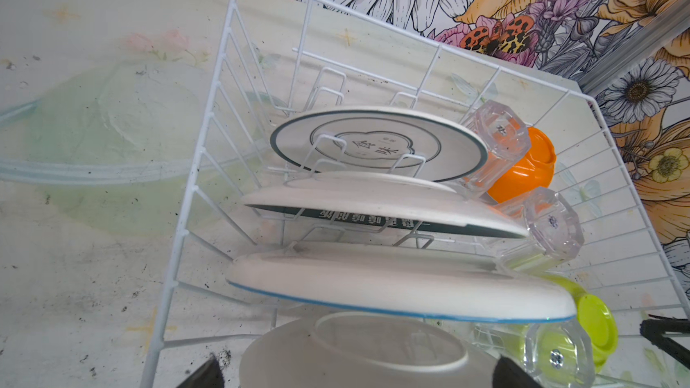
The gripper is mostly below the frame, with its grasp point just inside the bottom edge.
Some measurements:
1. Based on this wrist cam shot, is the translucent round dish near (104, 123) left of where the TCP is now?
yep
2. remaining fingertip advance to the translucent round dish near (104, 123)?
21.4 centimeters
